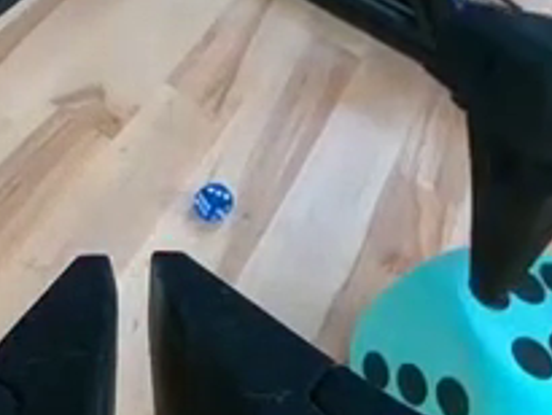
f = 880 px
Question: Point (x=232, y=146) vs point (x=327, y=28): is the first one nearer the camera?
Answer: yes

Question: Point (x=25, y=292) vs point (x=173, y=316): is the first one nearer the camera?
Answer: no

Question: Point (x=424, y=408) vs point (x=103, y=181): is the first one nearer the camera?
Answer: yes

